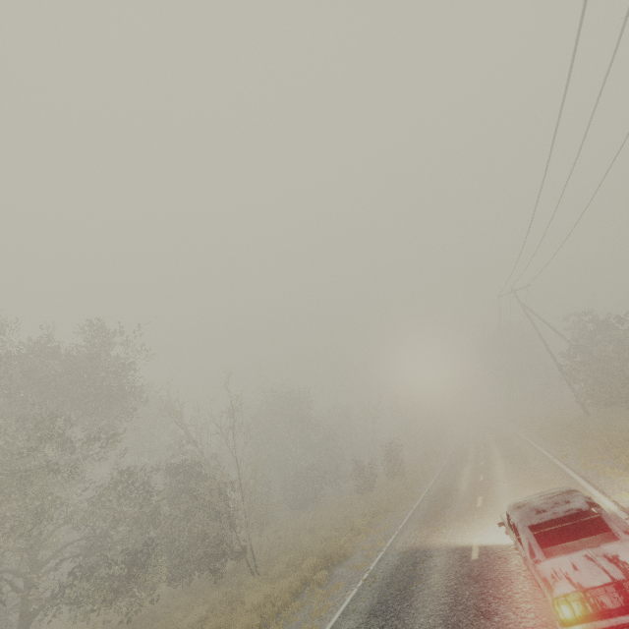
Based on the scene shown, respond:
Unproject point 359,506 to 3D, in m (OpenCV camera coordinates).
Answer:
(3.23, 13.88, 22.72)

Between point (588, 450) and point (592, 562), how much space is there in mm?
14410

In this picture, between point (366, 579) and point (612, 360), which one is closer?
point (366, 579)

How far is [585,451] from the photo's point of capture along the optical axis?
15.7 meters

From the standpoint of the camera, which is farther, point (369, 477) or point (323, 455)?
point (323, 455)

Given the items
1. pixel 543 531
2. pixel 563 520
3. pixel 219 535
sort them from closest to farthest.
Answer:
pixel 543 531 → pixel 563 520 → pixel 219 535

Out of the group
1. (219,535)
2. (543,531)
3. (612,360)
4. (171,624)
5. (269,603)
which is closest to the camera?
(543,531)

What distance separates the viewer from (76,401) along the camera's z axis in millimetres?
16078

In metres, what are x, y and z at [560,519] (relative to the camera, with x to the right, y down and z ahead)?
(5.20, 4.32, 6.64)

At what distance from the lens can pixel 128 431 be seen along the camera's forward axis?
1228 inches

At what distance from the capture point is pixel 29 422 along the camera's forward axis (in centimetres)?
1457

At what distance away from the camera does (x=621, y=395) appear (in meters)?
21.8

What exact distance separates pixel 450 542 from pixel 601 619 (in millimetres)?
6673

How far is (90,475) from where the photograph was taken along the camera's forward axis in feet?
92.0

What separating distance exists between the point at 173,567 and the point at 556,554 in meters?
18.5

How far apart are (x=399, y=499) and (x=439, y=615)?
15.5m

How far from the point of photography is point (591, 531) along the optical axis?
577cm

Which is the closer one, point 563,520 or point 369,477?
point 563,520

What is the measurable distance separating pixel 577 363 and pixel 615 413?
161 inches

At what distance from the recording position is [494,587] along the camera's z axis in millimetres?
6570
